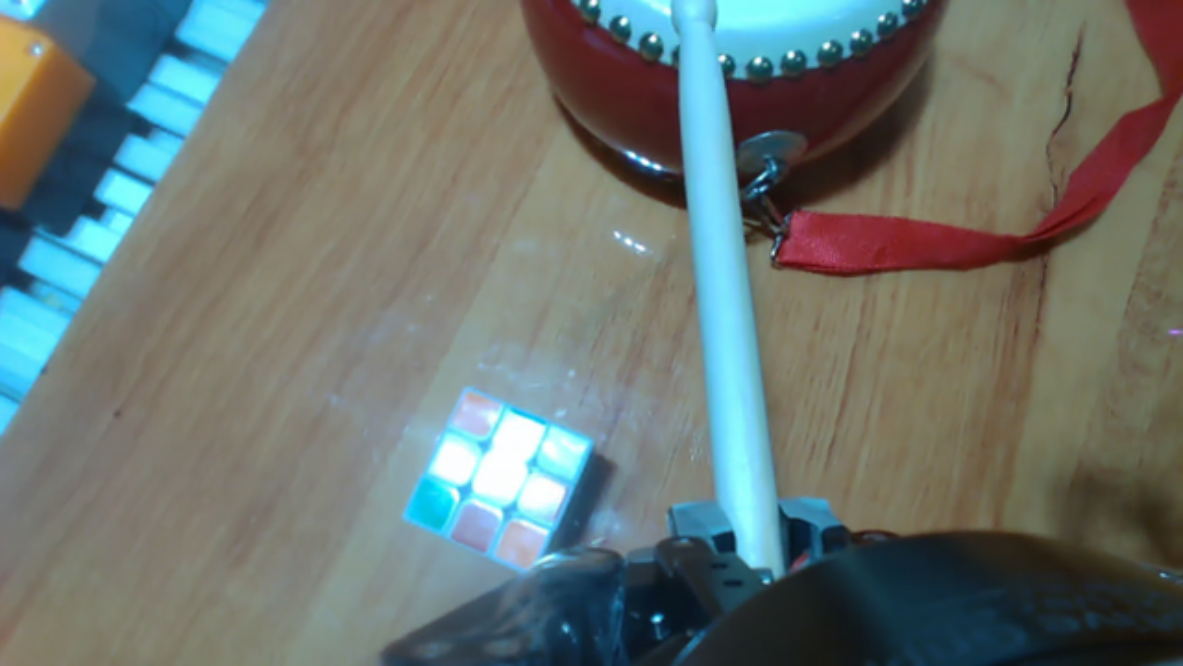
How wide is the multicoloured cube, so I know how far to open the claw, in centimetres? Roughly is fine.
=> About 5cm.
